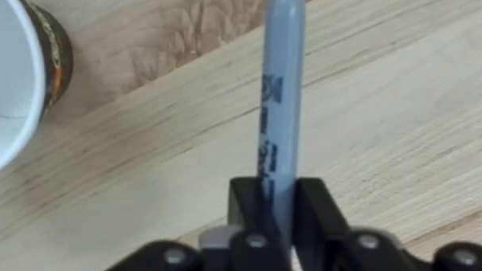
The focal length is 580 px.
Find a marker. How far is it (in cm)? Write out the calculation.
Pixel: (286, 5)
Opposite edges: (260, 117), (299, 119)
Size in pixels = √((299 − 260)² + (119 − 117)²) = 39 px
Actual size ≈ 1.1 cm
Depth = focal length × actual size / size in pixels = 580 × 1.1 / 39 = 16.4 cm
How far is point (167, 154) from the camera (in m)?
0.32
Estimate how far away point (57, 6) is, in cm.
31.0
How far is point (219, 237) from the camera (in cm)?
14.2
